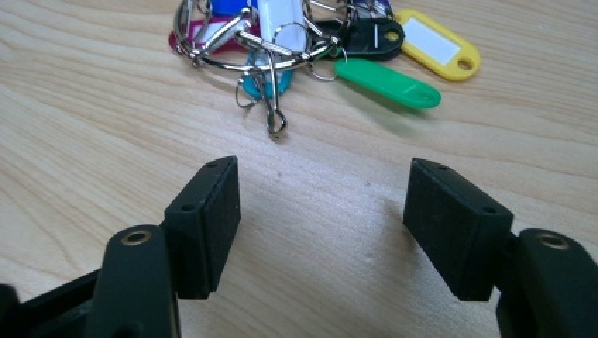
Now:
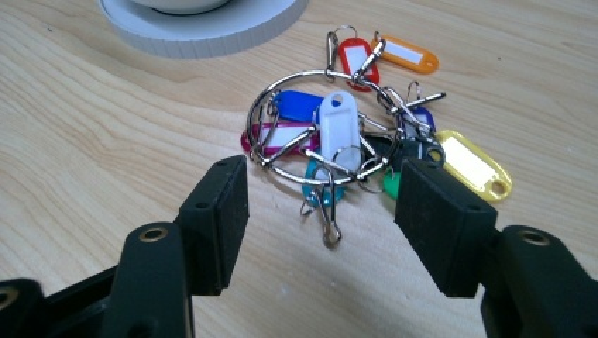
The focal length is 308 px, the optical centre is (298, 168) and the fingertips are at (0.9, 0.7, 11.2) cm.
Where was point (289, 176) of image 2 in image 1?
[223, 66]
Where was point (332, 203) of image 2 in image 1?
[275, 92]
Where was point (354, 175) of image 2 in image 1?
[299, 55]
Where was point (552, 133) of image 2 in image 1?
[520, 12]
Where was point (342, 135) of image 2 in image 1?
[282, 16]
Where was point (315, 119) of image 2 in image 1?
[251, 2]
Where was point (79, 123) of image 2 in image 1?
out of view
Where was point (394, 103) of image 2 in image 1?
out of view
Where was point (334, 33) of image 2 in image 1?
out of view
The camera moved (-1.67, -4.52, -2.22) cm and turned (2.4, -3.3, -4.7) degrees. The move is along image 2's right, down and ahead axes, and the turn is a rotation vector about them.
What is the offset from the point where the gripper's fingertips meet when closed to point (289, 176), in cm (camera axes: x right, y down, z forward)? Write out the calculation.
Same point in image 1: (223, 66)
Lens distortion: small
Corrected for the turn = (223, 66) rotated by (-2.4, 3.3, 4.7) degrees = (250, 76)
Shift in y = 76 - 176 = -100 px
Pixels from centre = 76 - 168 = -92 px
Depth = (focal length · move down - pixels from centre · move ahead) / shift = (308 · (-4.52) - (-92) · (-2.22)) / (-100) = (-1392.16 - 204.24) / (-100) = -1596.4 / (-100) = 16.0 cm
Right of the camera = (x - centre x) · depth / focal length = (289 - 298) · 16.0 / 308 = -0.5 cm
Down from the camera = (y - centre y) · depth / focal length = (176 - 168) · 16.0 / 308 = 0.4 cm
Offset = (right, down, depth) - fingertips = (-0.5, 0.4, 16.0) - (0.9, 0.7, 11.2) = (-1.4, -0.3, 4.8) cm
Between the fingers? no
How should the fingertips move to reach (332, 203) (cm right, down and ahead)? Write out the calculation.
Same point in image 1: (275, 92)
Lens distortion: small
Corrected for the turn = (275, 92) rotated by (-2.4, 3.3, 4.7) degrees = (299, 105)
Shift in y = 105 - 203 = -98 px
Pixels from centre = 105 - 168 = -63 px
Depth = (focal length · move down - pixels from centre · move ahead) / shift = (308 · (-4.52) - (-63) · (-2.22)) / (-98) = (-1392.16 - 139.86) / (-98) = -1532.02 / (-98) = 15.6 cm
Right of the camera = (x - centre x) · depth / focal length = (332 - 298) · 15.6 / 308 = 1.7 cm
Down from the camera = (y - centre y) · depth / focal length = (203 - 168) · 15.6 / 308 = 1.8 cm
Offset = (right, down, depth) - fingertips = (1.7, 1.8, 15.6) - (0.9, 0.7, 11.2) = (0.8, 1.1, 4.4) cm
Between the fingers? no
